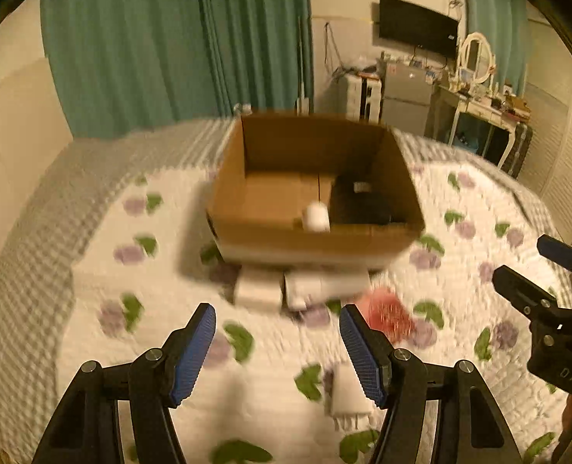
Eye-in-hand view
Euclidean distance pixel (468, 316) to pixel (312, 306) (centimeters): 21.4
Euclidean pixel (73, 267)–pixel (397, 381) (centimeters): 37.5
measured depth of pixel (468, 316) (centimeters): 22.9
